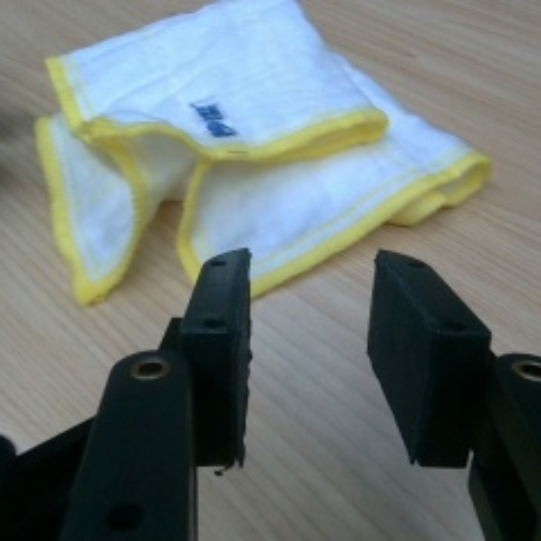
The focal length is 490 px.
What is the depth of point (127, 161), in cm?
17.4
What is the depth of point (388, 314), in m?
0.092
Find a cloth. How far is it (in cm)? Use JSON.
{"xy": [222, 118], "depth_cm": 19.3}
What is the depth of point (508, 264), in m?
0.189
